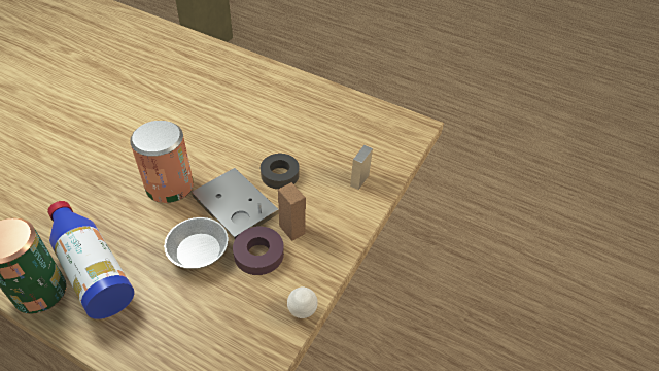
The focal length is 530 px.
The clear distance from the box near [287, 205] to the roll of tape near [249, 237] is 1.6 cm.
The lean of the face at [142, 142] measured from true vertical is 89°.
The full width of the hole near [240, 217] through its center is 2.7 cm.
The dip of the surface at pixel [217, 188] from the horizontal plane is 0°.
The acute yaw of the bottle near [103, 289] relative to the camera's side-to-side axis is 52°.
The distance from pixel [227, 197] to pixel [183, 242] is 9.8 cm.
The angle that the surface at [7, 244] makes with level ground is 0°.
